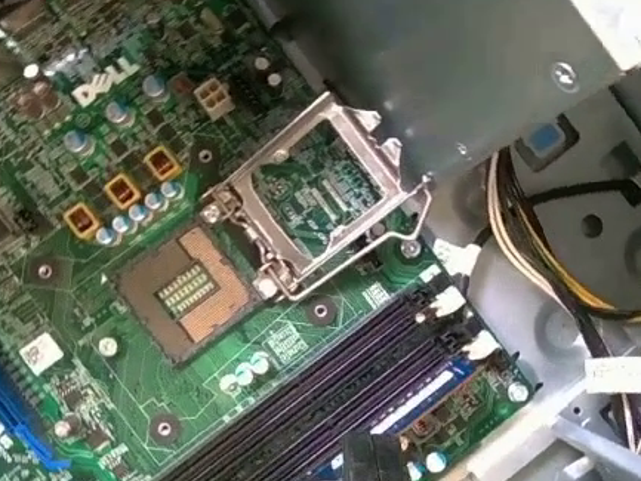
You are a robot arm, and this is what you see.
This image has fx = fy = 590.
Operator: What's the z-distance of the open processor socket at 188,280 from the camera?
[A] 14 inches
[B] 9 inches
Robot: [B]
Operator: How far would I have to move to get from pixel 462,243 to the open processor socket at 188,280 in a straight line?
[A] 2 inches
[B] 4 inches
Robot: [B]
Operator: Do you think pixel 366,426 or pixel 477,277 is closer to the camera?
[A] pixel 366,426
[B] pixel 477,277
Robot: [A]
